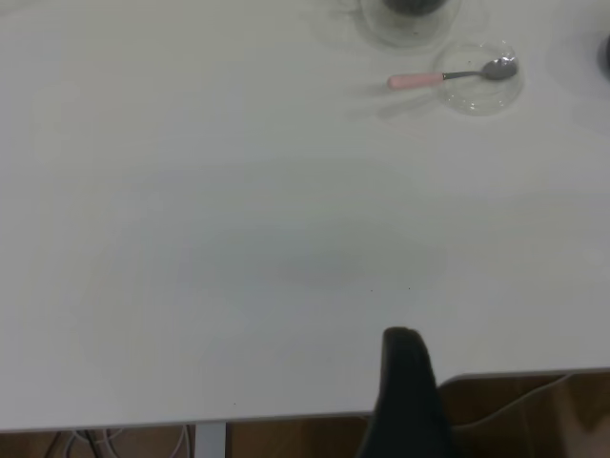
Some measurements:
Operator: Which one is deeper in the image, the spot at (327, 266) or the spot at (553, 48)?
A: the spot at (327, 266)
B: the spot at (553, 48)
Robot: B
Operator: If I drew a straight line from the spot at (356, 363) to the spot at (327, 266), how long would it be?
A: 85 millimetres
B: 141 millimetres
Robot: A
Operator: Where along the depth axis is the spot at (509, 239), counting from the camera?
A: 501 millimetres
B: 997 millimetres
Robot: A
